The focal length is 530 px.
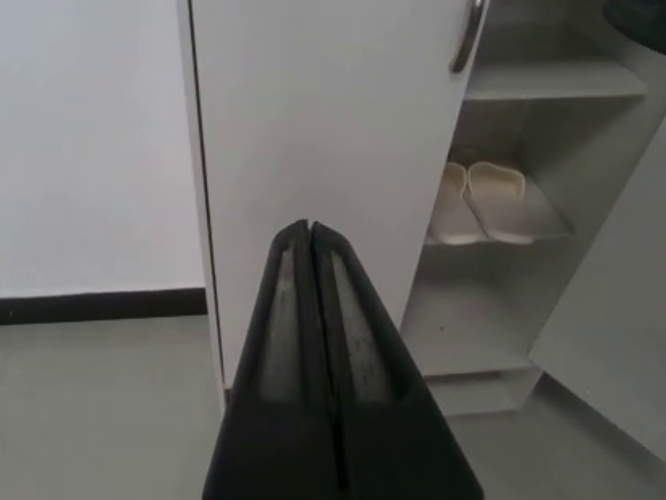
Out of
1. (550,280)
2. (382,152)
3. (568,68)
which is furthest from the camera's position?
(550,280)

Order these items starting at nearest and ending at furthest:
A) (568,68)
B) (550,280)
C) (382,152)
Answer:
(382,152), (568,68), (550,280)

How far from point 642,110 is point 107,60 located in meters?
0.714

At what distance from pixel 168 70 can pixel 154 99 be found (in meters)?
0.055

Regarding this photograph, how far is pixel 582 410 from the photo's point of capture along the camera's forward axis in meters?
1.074

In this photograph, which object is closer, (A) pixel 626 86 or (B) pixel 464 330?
(A) pixel 626 86

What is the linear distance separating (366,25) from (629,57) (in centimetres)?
41.7

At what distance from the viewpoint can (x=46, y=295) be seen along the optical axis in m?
1.007

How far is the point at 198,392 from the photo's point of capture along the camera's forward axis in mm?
983

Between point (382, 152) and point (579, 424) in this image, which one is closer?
point (382, 152)

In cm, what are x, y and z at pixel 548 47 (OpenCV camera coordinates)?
(29.0, -27.5, 76.9)

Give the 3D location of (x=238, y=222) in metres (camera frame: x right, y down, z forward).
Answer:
(-0.107, -0.031, 0.590)

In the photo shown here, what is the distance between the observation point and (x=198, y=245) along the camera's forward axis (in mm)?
990

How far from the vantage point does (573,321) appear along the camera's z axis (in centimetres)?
85.0

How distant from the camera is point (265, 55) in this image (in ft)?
1.554

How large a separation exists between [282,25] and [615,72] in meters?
0.475

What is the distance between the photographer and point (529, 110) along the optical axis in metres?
0.957

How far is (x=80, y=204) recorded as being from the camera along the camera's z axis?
0.890 meters

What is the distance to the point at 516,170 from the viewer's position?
3.152ft

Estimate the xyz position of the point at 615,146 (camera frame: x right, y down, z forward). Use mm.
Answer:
(368, -136, 751)

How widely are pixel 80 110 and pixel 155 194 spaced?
190 mm

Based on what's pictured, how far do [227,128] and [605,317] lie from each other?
0.613 m
